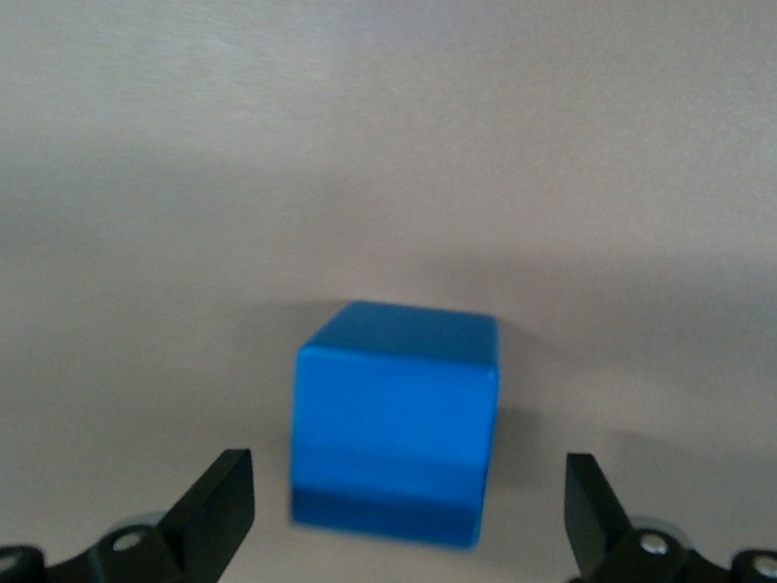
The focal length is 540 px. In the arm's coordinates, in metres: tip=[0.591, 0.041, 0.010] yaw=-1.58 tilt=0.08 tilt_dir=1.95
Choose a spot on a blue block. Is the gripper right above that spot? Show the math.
Blue block: pixel (396, 380)
Where the gripper would land: (415, 467)
Gap right in the image ≈ 0.001 m
Gap up in the image ≈ 0.038 m
Image right, in the arm's axes = (cos(yaw), sin(yaw)) = (cos(-1.58), sin(-1.58)) = (-0.009, -1.000)
Image up, in the arm's axes = (-sin(yaw), cos(yaw)) = (1.000, -0.009)
Move = gap right · image right + gap up · image up = 0.001 · (-0.009, -1.000) + 0.038 · (1.000, -0.009) = (0.038, -0.001) m
Target = tip + move = (0.591, 0.041) + (0.038, -0.001) = (0.629, 0.040) m
Length of the move = √(0.038² + (-0.001)²) = 0.038 m
Lined up (within 0.02 m)? 0.038 ≥ 0.02, so no
